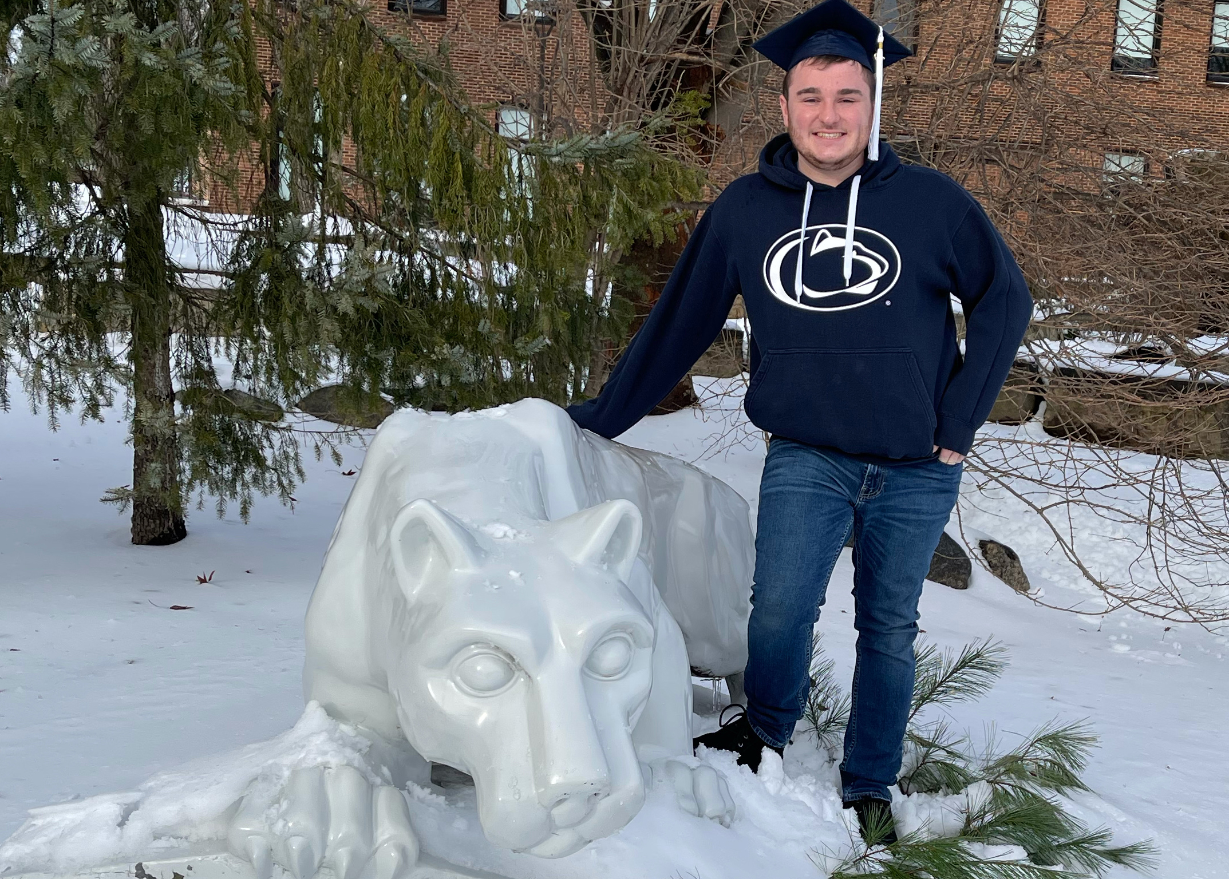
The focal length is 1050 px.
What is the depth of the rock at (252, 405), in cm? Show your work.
Endpoints: (221, 394), (283, 416)
True size ≈ 32.2 cm
Apparent size = sqrt((283 - 221)^2 + (416 - 394)^2) = 66 px
Depth = focal length * true size / apparent size = 1050 * 32.2 / 66 = 512.3 cm
